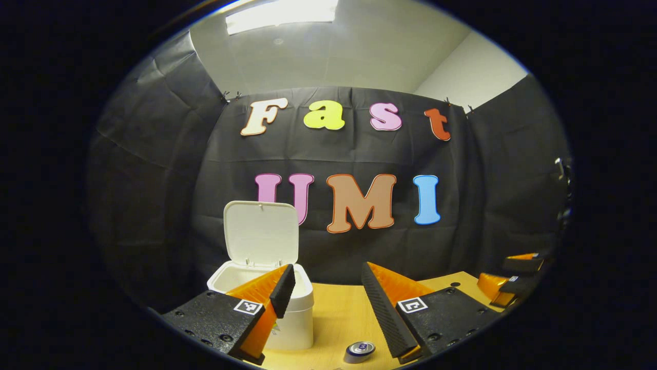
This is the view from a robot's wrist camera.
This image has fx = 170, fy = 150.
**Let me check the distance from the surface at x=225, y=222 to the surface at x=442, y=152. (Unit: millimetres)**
about 1007 mm

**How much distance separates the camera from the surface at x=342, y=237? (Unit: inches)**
about 28.7 in

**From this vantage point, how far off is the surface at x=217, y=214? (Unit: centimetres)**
about 72.7 cm

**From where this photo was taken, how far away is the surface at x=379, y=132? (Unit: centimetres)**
about 78.5 cm

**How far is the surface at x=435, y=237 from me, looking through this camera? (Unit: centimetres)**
about 65.4 cm

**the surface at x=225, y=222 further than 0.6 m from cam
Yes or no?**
no

